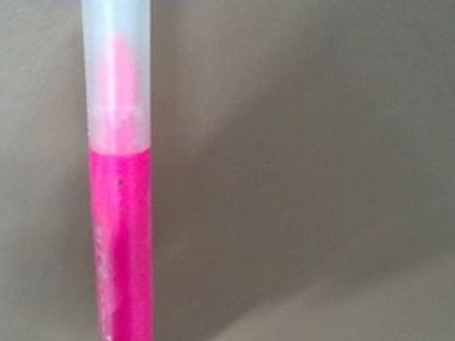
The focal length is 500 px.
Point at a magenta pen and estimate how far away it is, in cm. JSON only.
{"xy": [114, 18], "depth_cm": 11.4}
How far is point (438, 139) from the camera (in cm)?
15.2
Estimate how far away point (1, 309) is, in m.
0.177
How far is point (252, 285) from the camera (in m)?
0.173
